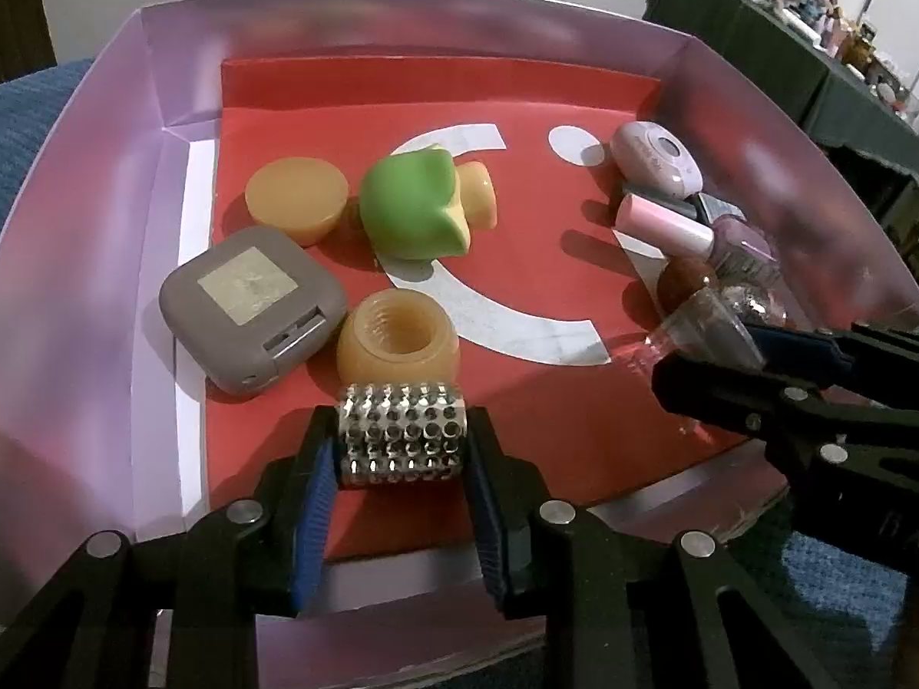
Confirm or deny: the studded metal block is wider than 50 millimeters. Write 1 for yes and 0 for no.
0
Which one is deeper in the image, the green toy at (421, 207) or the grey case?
the green toy
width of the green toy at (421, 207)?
47 millimeters
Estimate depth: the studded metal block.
106 millimeters
